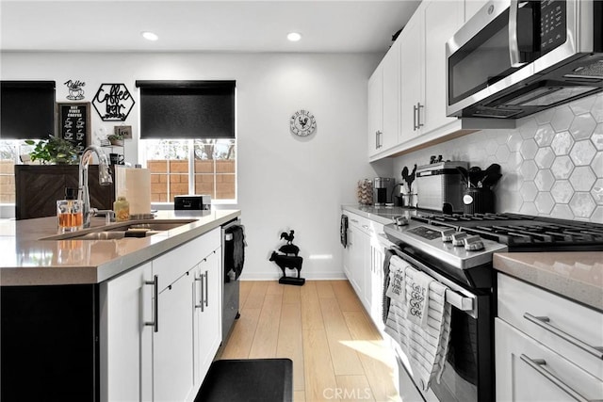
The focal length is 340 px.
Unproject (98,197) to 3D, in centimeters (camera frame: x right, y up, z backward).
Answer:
(-214, 4, -355)

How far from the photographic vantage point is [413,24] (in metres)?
2.52

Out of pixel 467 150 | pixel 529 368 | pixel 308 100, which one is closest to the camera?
pixel 529 368

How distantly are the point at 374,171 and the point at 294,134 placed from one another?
1.09 meters

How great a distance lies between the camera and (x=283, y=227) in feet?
13.6

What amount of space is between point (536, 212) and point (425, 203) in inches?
38.3

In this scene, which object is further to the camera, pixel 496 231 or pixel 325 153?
pixel 325 153

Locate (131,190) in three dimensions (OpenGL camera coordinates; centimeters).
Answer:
(-99, 6, -197)

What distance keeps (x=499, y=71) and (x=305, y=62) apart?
3.09 meters

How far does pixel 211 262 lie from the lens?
1919 millimetres

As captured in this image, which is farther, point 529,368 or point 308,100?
point 308,100

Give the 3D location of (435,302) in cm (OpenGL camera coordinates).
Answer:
(45, -34, -112)

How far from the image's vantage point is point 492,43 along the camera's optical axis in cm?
143

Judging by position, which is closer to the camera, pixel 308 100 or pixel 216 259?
pixel 216 259

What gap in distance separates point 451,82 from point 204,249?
61.7 inches

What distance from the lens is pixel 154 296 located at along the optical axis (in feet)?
3.43

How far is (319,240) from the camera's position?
4.16 m

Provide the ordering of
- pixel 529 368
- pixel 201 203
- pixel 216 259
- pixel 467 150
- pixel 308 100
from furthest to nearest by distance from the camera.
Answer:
pixel 308 100 > pixel 201 203 > pixel 467 150 > pixel 216 259 > pixel 529 368

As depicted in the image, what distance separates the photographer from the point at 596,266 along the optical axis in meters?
0.74

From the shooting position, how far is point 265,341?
2398 mm

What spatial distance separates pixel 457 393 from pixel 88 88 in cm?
480

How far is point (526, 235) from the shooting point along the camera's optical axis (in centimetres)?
103

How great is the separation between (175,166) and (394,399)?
11.8ft
